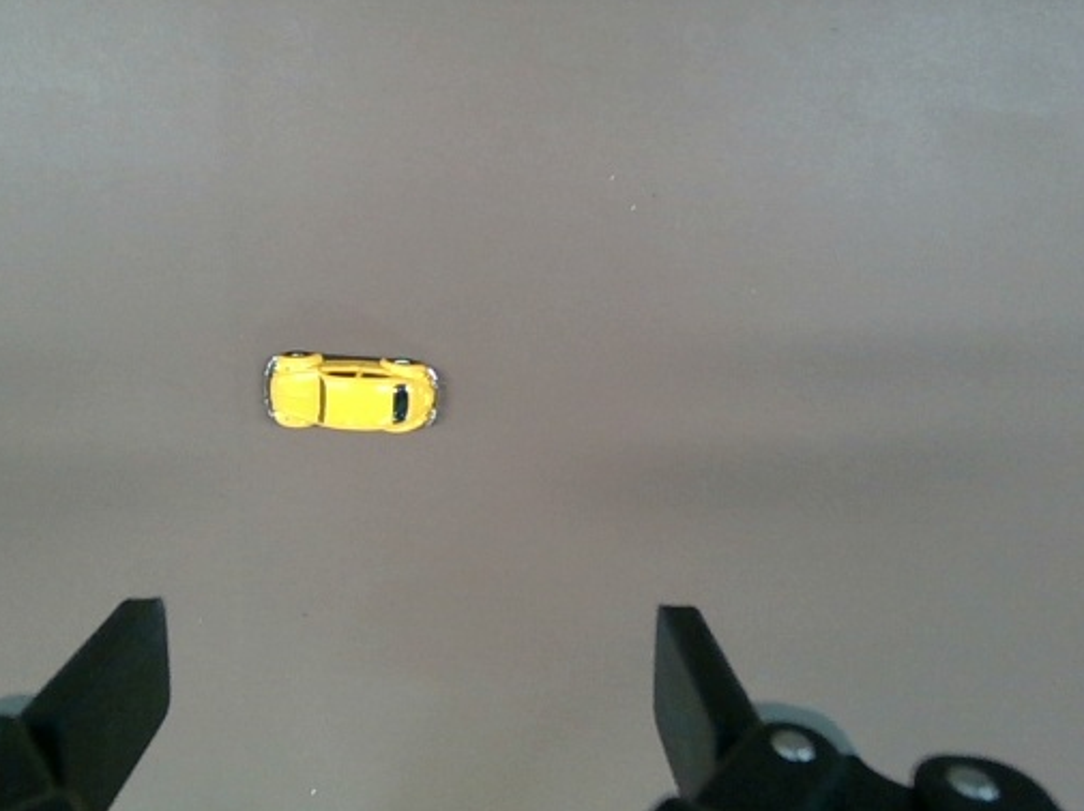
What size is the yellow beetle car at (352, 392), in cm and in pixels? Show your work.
Actual size: about 11.2 cm
Edge pixels: (264, 387), (437, 398)
Size in pixels = sqrt((437 - 264)^2 + (398 - 387)^2) = 173 px
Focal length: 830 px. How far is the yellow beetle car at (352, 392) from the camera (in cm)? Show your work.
Distance from the camera = focal length * actual size / size in pixels = 830 * 11.2 / 173 = 53.7 cm
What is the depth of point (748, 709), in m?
0.117
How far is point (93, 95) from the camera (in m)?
0.520
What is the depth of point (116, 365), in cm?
55.1
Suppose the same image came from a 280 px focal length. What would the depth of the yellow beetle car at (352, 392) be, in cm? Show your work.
Distance from the camera = focal length * actual size / size in pixels = 280 * 11.2 / 173 = 18.1 cm
